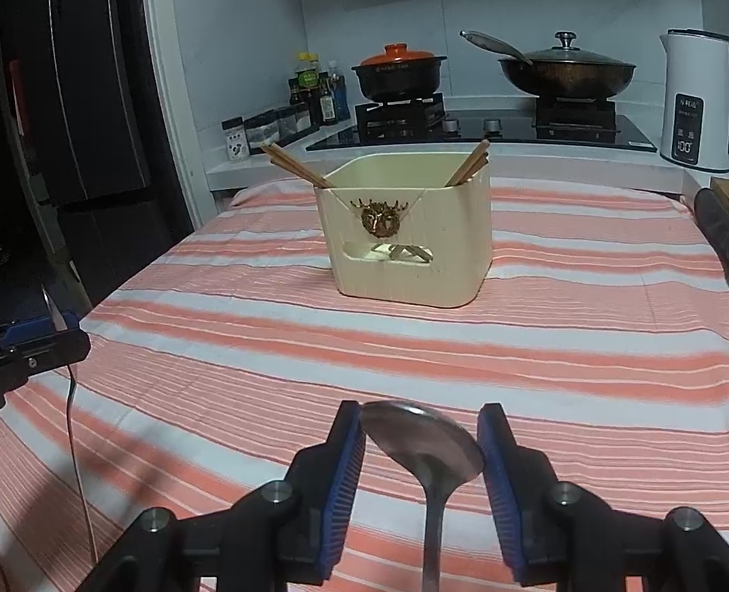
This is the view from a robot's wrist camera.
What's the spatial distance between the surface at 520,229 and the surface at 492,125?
Just about 358 millimeters.
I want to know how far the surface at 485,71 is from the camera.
It's 1094 millimeters away.
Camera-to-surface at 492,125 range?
Close to 768 millimeters.
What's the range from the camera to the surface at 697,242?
I'd estimate 408 millimeters.
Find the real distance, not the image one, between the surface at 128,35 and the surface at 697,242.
I'd say 1199 millimeters.
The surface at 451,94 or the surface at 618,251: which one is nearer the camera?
Closer: the surface at 618,251
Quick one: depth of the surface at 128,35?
I'd estimate 742 millimeters.
